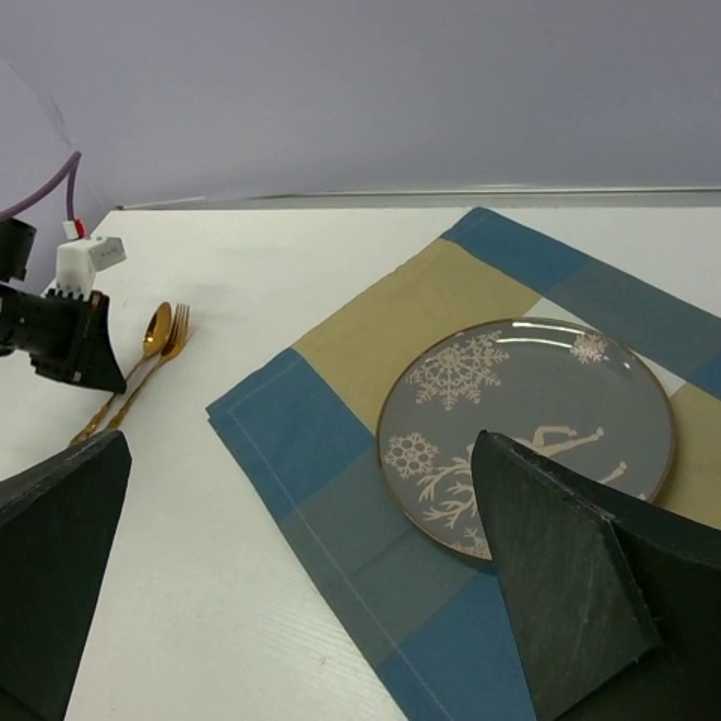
how much further forward from the fingertips to the placemat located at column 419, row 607
56 millimeters ahead.
how much further forward from the fingertips to the grey snowflake plate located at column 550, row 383
212 millimeters ahead.
How far left or right should I steer the arm to line up with the placemat?
85 millimeters to the right, roughly.
State whether the grey snowflake plate appears left or right of the gripper.
Easy: right.
